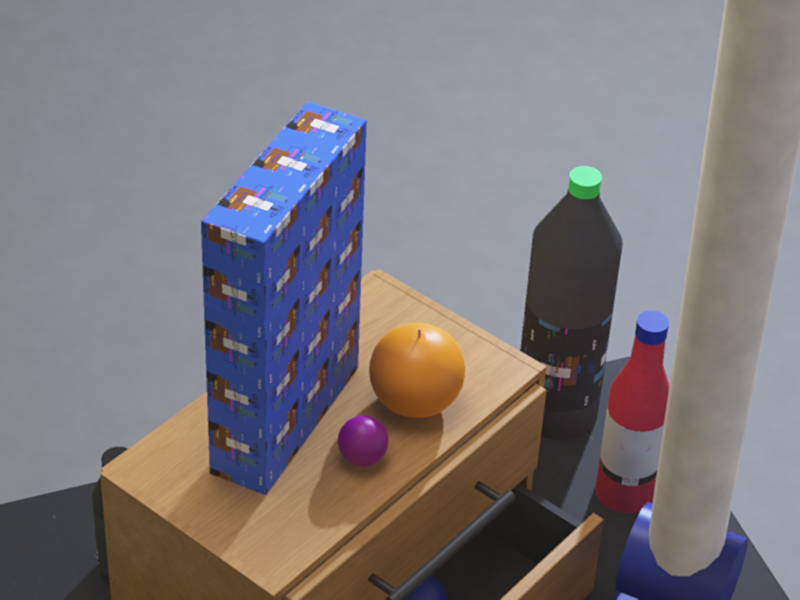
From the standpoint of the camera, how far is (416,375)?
169.3cm

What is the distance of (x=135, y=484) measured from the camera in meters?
1.672

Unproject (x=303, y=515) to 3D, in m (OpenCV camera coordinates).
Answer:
(-0.080, 0.178, 1.654)

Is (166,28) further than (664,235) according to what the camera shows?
Yes

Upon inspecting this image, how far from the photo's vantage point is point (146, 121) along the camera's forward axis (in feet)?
12.356

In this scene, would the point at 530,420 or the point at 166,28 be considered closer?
the point at 530,420

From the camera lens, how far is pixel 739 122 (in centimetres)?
137.9

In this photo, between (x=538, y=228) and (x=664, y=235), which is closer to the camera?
(x=538, y=228)

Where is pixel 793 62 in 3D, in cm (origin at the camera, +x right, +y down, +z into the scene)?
(26.3, -15.9, 133.6)

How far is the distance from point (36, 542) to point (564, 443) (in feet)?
1.784

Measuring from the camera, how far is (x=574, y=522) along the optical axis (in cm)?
185.4

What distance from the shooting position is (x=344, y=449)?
1.677m

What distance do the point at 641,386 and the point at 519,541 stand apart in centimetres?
19.1

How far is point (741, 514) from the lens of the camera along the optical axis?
3071mm

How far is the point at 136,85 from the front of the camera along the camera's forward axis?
12.636 ft

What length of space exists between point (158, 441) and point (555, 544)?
40.9 centimetres

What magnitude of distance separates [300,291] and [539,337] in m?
0.453

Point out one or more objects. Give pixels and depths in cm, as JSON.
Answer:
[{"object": "ball", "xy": [363, 440], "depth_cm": 166.9}]
